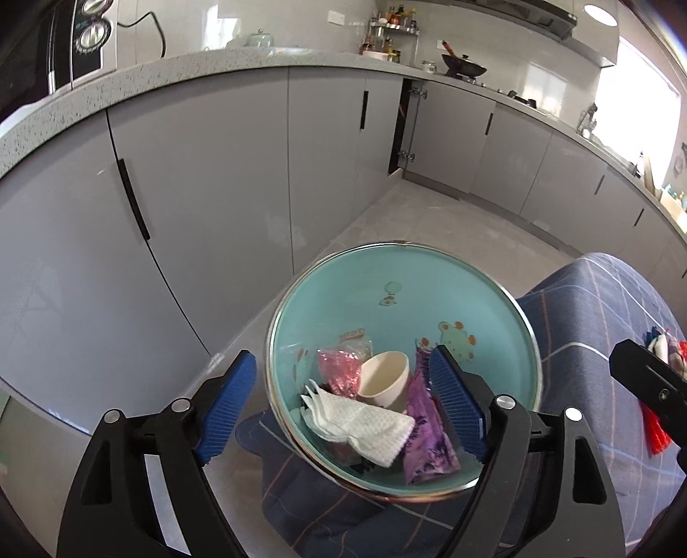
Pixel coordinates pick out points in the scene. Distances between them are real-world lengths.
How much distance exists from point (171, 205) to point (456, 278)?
0.450 meters

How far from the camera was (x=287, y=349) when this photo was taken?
0.204 metres

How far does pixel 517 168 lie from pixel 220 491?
6.635 feet

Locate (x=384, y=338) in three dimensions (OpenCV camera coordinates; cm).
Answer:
(5.9, 7.3, 33.9)

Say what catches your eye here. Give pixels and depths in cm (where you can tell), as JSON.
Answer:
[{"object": "purple wrapper", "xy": [425, 447], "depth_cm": 16.6}, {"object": "teal bowl", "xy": [387, 275], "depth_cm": 27.8}, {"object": "speckled counter", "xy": [215, 65]}, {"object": "blue checked cloth", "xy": [601, 309]}, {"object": "white paper cup", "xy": [384, 378], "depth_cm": 26.8}, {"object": "pink wrapper", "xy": [339, 369], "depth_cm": 26.6}]

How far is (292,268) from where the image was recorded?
0.894 metres

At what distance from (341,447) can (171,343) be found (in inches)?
19.47

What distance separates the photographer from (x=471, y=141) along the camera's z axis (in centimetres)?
131.3

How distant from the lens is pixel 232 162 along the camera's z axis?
461 mm

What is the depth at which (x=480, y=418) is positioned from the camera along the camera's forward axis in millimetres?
65

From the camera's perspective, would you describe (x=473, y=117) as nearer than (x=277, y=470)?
No

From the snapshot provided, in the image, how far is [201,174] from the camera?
410mm

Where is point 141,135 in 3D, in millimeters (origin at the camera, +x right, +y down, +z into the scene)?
(-292, -216, 263)

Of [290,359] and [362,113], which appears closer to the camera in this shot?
[290,359]

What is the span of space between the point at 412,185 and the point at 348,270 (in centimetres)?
164.1

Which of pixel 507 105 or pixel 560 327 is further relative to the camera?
pixel 507 105

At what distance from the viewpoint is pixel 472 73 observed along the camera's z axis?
1156mm

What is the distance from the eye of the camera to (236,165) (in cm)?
47.5
